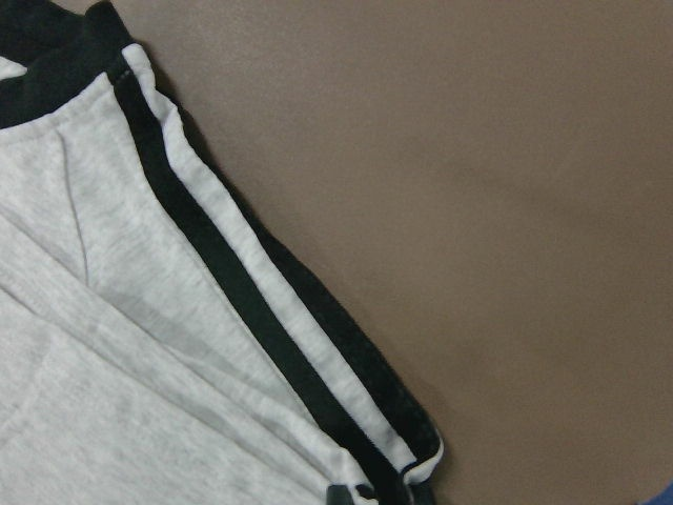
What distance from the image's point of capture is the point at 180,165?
182 mm

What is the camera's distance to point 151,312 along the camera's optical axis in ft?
0.59

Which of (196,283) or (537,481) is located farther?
(196,283)

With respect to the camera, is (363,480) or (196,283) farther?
(196,283)

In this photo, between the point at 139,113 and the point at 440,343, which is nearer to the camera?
the point at 440,343

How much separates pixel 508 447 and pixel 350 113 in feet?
0.40

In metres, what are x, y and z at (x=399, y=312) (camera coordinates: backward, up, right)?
(-0.164, -0.021, 0.021)

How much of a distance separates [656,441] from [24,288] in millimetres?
229

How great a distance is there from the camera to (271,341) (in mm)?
170

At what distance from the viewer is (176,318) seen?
6.95 inches

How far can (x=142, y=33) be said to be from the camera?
191 mm

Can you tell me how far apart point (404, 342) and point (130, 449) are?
0.11 metres

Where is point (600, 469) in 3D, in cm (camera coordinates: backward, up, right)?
(-14.9, -6.7, 8.1)

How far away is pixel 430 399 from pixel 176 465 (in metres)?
0.09

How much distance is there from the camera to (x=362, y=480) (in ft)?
0.51

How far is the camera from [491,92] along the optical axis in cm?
16.4

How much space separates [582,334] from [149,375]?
0.486ft

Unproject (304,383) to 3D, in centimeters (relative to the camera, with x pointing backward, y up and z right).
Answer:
(-16.6, -4.5, -1.1)

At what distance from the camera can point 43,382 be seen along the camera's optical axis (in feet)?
0.61

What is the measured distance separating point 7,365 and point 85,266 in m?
0.05

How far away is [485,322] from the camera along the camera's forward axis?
15.8cm
